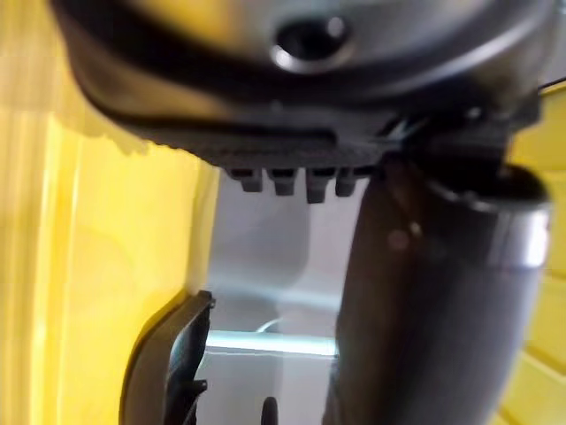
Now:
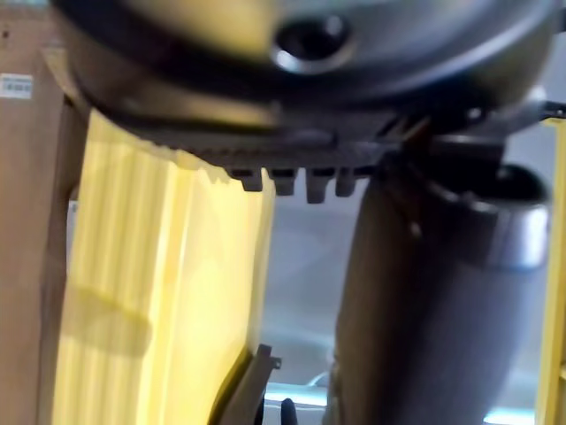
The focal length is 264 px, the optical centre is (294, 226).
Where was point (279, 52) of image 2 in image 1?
moved
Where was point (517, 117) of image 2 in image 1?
on the gripper
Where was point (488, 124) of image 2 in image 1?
on the gripper
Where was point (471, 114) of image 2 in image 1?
on the gripper
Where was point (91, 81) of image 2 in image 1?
on the gripper
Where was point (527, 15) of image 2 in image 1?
on the gripper
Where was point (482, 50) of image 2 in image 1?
on the gripper
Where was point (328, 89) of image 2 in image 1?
on the gripper
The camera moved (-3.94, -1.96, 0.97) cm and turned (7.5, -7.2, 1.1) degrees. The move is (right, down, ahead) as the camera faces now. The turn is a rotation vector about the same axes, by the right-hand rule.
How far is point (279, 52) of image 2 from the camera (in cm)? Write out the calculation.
Match in image 1: it moved, so can't triangulate
Depth ≈ 4.2 cm
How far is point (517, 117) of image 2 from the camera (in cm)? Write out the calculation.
Match in image 1: it moves with the camera, so can't triangulate
Depth ≈ 5.0 cm
